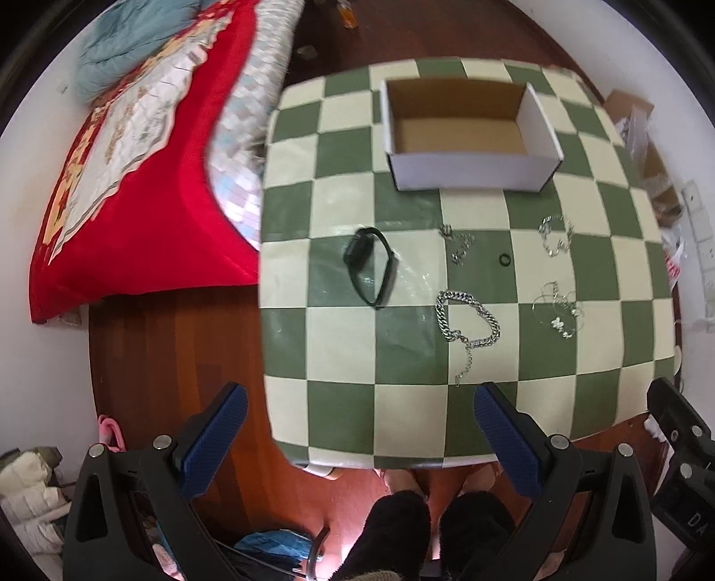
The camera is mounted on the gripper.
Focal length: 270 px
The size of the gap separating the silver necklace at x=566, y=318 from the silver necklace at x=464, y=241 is 3 inches.
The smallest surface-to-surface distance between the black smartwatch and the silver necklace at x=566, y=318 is 6 inches.
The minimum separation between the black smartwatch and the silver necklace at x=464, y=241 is 2 inches.
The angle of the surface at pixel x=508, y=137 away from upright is 90 deg.
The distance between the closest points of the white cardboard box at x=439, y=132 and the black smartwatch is 2 inches.
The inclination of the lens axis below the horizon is 74 deg.
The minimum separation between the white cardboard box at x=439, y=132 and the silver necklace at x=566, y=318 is 4 inches.
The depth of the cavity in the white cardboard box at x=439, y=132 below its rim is 3 inches.
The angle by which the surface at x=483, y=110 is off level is 85 deg.
